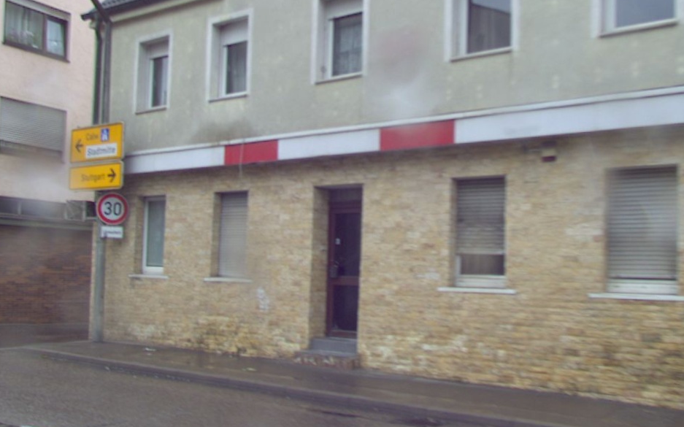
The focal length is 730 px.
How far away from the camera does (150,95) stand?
14150 mm

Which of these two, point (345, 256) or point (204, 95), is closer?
point (345, 256)

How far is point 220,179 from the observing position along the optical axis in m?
12.6

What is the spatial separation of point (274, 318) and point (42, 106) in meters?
11.4

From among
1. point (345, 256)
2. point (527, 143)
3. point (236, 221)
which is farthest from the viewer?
point (236, 221)

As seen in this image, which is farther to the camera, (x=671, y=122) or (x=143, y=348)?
(x=143, y=348)

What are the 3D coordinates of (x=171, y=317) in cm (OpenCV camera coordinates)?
(-309, 182, 1305)

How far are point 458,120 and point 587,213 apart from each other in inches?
79.6

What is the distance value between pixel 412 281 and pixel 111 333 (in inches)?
266

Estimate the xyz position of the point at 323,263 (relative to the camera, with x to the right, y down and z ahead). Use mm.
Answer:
(-312, 769, 11528)

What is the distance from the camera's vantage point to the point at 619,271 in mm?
8879

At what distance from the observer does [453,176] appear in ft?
32.9

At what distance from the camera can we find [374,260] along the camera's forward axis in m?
10.6

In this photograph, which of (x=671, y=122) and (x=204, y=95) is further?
(x=204, y=95)

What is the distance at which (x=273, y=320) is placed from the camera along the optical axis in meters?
11.7

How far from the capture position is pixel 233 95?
1277 cm

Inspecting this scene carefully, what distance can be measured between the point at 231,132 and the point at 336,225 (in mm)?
2463

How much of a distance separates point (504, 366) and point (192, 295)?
5.89m

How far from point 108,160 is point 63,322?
8.18 meters

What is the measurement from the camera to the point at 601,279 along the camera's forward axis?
28.8ft

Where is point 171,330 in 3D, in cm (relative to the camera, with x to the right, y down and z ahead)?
(-307, 204, 1299)

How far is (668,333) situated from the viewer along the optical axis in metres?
8.28

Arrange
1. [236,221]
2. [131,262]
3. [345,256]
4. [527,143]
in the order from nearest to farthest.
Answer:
[527,143], [345,256], [236,221], [131,262]
